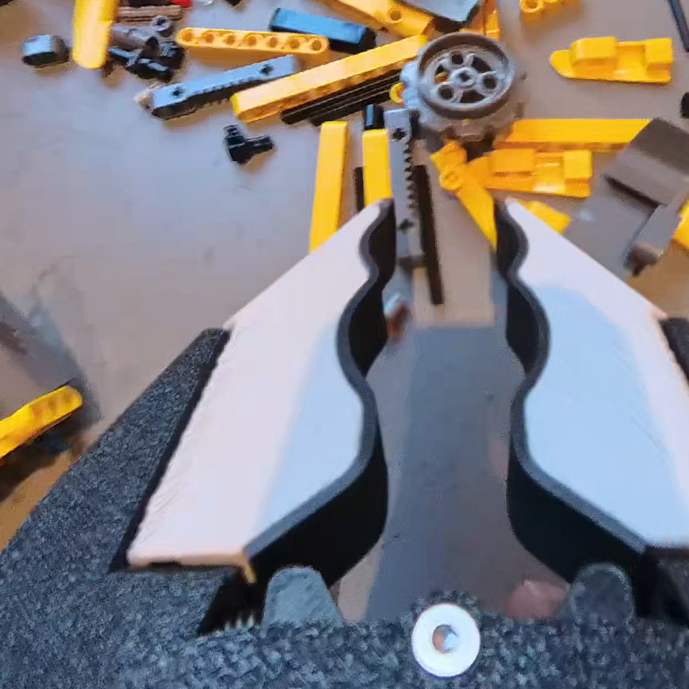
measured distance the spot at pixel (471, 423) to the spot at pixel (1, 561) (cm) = 12.4
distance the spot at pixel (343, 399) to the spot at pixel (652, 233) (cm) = 11.1
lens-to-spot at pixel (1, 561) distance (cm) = 7.3
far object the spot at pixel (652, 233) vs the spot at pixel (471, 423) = spot at pixel (471, 423)
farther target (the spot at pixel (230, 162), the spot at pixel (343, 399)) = spot at pixel (230, 162)
